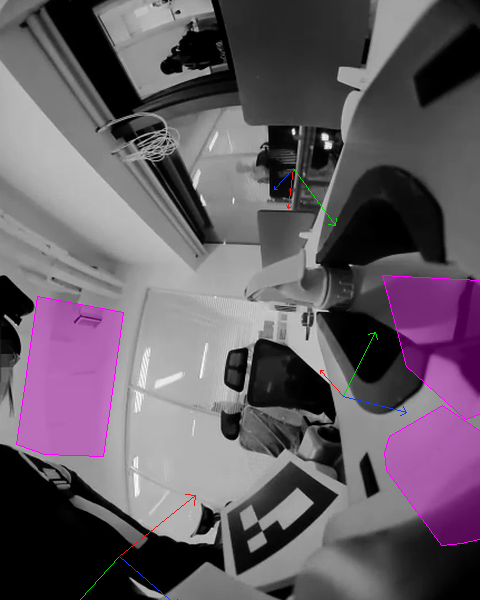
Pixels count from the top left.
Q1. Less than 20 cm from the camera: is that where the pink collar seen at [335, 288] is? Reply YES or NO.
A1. YES

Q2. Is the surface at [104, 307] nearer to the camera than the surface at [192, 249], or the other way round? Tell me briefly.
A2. Looks like the surface at [192, 249].

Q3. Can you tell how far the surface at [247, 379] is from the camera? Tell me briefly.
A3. 130 cm, roughly.

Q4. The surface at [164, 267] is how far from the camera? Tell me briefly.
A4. Depth: 181 cm.

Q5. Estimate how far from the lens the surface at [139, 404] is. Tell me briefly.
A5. About 154 cm from the camera.

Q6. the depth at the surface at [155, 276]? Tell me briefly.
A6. The depth is 181 cm.

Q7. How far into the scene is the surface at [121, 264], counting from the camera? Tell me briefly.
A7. 191 cm from the camera.

